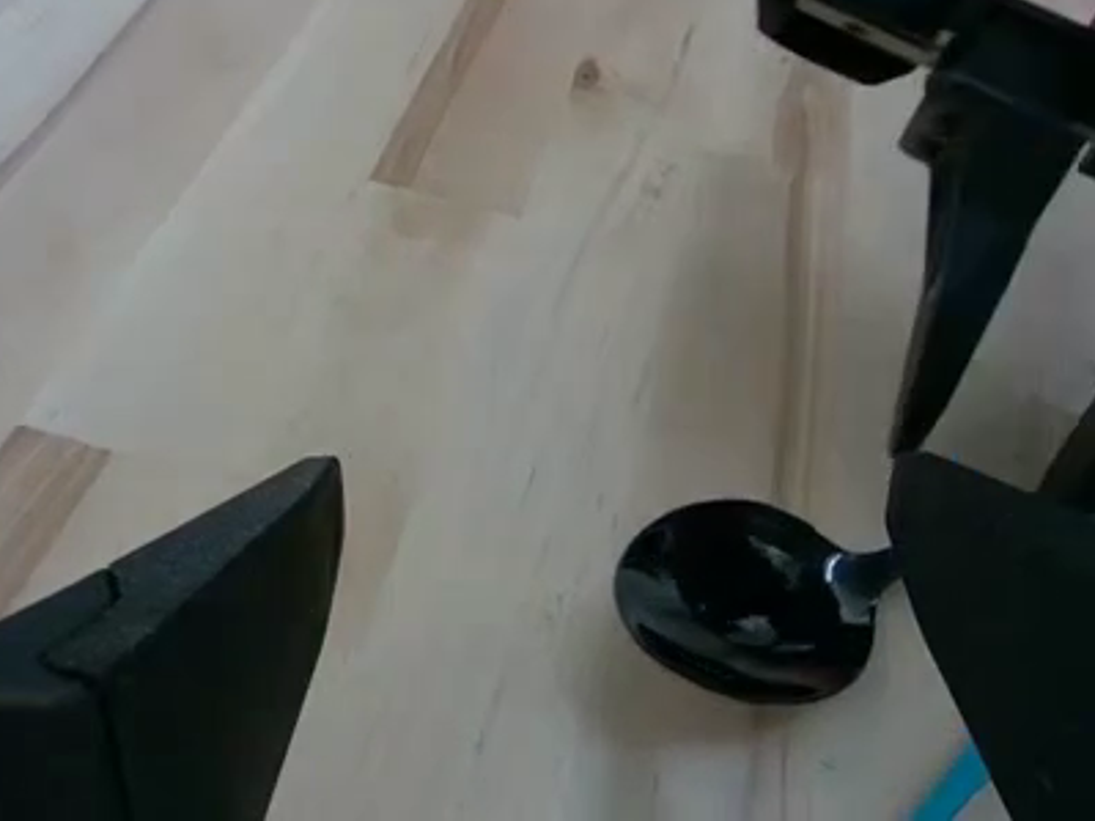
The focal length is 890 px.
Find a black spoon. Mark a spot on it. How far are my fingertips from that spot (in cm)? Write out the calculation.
Where the fingertips would meet: pixel (620, 491), depth ≈ 11.0 cm
Black spoon: pixel (745, 599), depth ≈ 15.8 cm
Ahead = object depth - fingertip depth = 15.8 - 11.0 = 4.8 cm
Right of the fingertips ≈ 2.7 cm
Down from the fingertips ≈ 2.8 cm
Straight-line distance = √(ahead² + right² + down²) = √(4.8² + 2.7² + 2.8²) = 6.2 cm
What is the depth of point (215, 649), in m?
0.074
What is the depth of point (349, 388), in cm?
20.5
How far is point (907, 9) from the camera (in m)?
0.171
